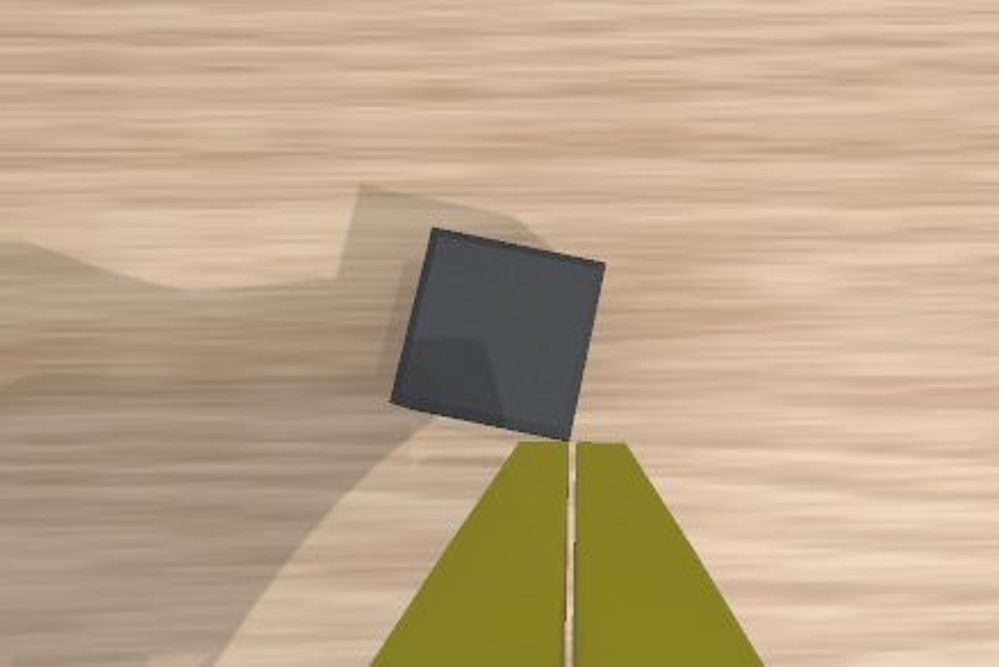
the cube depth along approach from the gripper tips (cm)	2.5
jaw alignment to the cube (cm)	left: 0.8; up: 0.5
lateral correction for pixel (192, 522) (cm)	left: 4.9
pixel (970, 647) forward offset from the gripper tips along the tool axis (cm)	2.2
